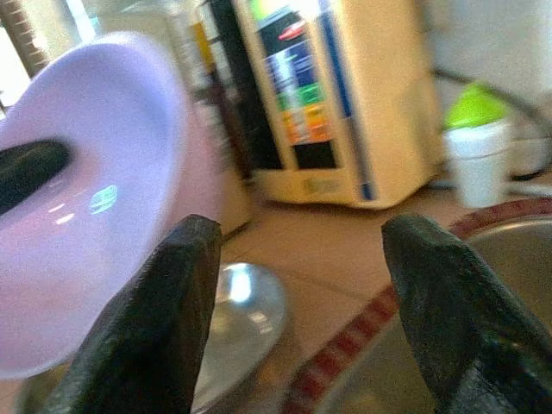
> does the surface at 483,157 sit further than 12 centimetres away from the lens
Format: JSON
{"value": true}
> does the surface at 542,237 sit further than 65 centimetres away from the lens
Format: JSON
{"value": false}
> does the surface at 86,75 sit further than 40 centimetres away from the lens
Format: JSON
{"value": false}
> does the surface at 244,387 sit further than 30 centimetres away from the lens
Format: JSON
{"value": false}
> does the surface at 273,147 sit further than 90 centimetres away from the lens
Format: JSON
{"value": false}
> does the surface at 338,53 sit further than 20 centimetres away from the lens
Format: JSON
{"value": true}
